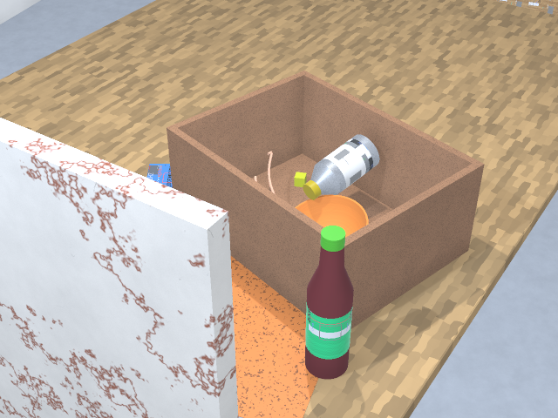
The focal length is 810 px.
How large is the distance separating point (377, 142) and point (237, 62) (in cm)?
60.0

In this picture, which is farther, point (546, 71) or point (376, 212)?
point (546, 71)

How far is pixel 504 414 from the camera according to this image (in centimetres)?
204.9

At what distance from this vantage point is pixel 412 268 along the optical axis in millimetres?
1210

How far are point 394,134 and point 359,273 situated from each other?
30.3 centimetres

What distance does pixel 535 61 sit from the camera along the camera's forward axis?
1.85m

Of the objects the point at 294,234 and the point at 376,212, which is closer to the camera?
the point at 294,234

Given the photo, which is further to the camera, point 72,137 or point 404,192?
point 72,137

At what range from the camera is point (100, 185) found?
479 millimetres

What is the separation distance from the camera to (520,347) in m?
2.23

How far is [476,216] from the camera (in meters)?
1.38

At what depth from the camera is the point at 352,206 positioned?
1290mm

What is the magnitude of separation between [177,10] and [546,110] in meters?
0.96

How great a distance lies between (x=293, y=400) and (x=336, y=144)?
0.54 m

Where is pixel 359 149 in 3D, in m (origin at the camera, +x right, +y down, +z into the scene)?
(0.132, -0.097, 1.314)

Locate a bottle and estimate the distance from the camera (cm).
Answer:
(342,167), 129.5 cm

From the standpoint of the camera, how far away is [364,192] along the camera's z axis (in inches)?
56.43

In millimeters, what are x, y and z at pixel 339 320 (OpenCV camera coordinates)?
(77, 142, 1028)
